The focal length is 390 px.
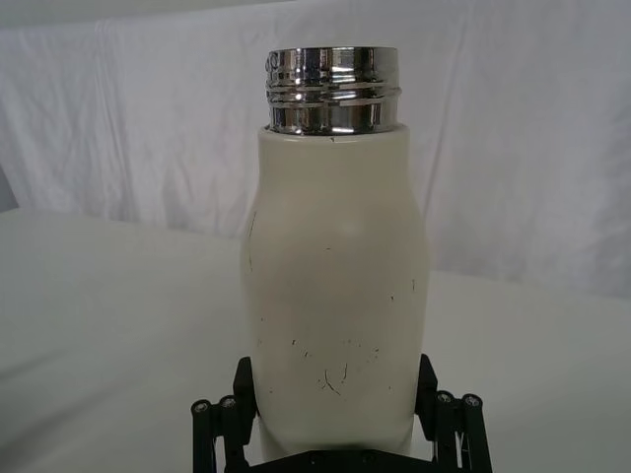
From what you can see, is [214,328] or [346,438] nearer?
[346,438]

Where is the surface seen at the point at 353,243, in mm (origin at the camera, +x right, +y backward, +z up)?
(10, -115, 0)

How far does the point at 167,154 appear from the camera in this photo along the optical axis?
24.80 inches

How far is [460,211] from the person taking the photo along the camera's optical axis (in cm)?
48.3

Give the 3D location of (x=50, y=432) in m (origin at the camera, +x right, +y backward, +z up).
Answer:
(-0.183, -0.263, -0.129)

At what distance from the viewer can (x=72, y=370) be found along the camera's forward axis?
0.32 meters

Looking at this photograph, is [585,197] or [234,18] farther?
[234,18]

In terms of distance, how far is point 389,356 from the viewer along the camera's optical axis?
0.440 ft

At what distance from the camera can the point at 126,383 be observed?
0.30 m

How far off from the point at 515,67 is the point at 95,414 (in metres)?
0.50

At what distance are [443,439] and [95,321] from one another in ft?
1.19

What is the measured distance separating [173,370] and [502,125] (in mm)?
418

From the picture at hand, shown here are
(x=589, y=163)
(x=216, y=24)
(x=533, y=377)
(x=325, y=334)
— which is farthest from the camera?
(x=216, y=24)

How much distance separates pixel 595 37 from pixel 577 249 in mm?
224

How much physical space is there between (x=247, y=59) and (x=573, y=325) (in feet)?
1.62

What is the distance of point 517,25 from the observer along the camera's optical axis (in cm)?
39.4

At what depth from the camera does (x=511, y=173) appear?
446 millimetres

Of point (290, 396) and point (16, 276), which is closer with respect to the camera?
point (290, 396)

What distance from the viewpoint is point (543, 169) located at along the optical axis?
432mm

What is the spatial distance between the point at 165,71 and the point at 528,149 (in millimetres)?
509

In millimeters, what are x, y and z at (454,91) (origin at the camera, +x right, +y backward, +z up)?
(153, -437, 172)

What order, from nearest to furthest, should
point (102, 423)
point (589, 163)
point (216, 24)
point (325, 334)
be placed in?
point (325, 334) → point (102, 423) → point (589, 163) → point (216, 24)

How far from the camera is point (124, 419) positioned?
271 mm
